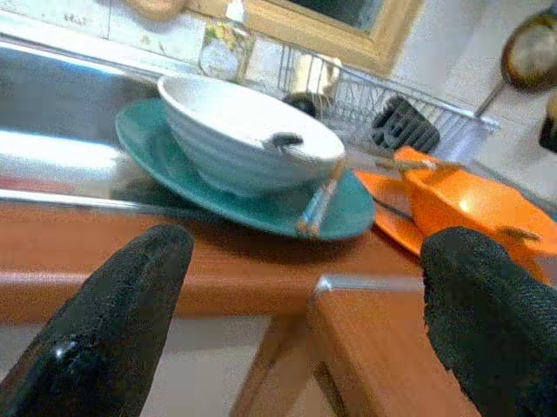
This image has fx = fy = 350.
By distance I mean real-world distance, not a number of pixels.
As the crow flies, the point at 520,64 to the point at 289,231 is 70 cm.
In camera coordinates, the point at 234,265 has a depth of 24 cm.
Weighing the point at 407,152 against the point at 520,64 for camera distance, the nearer is the point at 407,152.
The z-distance from the camera to the point at 289,231 is 22 cm.
In camera coordinates, the point at 467,294 has a depth of 8 cm.
The point at 281,83 has a depth from the camera of 73 cm.
The point at 407,152 lies at a distance from the point at 281,83 of about 39 cm.
